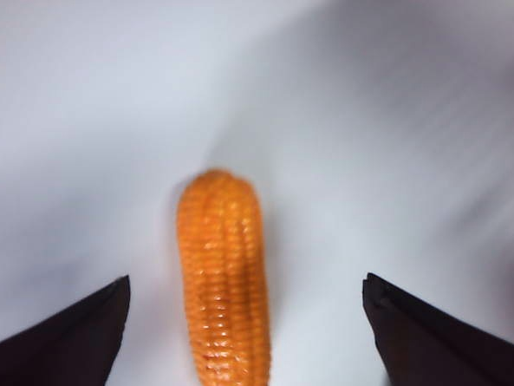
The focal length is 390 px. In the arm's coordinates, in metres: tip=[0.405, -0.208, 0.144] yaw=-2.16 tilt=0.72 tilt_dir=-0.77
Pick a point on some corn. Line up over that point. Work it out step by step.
Corn: at (223, 287)
Where the gripper would land: (228, 308)
Offset right in the image ≈ -0.002 m
Offset up in the image ≈ 0.011 m
Image right, in the arm's axes = (cos(yaw), sin(yaw)) = (cos(-2.16), sin(-2.16)) = (-0.556, -0.831)
Image up, in the arm's axes = (-sin(yaw), cos(yaw)) = (0.831, -0.556)
Move = offset right * image right + offset up * image up = -0.002 * (-0.556, -0.831) + 0.011 * (0.831, -0.556) = (0.010, -0.004) m
New position = tip + move = (0.405, -0.208) + (0.010, -0.004) = (0.415, -0.212) m
Length of the move = sqrt(0.010^2 + (-0.004)^2) = 0.011 m
Lined up before the move (within 0.02 m)? 0.011 < 0.02, so yes
